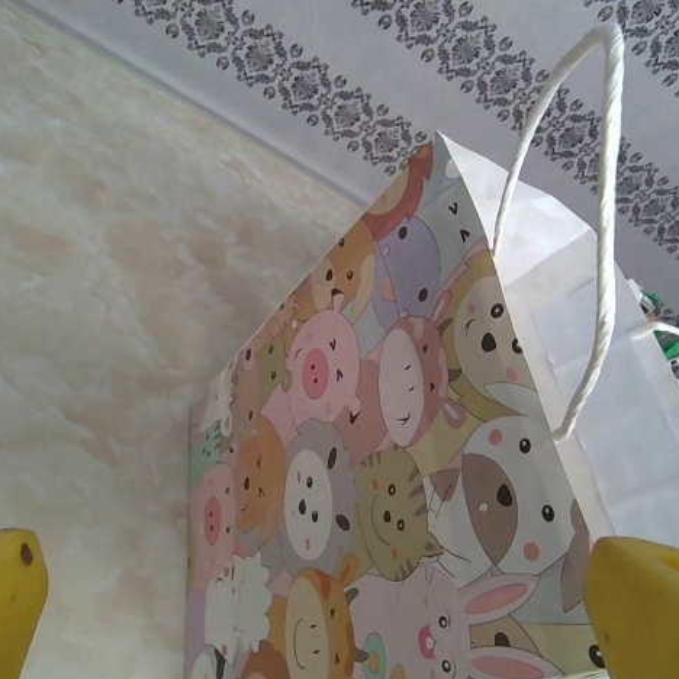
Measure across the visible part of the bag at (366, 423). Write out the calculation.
Physical span ≈ 28.4 cm
Edges: (191, 471), (657, 344)
Span in the image = √((657 − 191)² + (471 − 344)²) = 483 px
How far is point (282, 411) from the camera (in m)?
0.305
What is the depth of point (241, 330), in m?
0.494
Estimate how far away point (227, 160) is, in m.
0.606
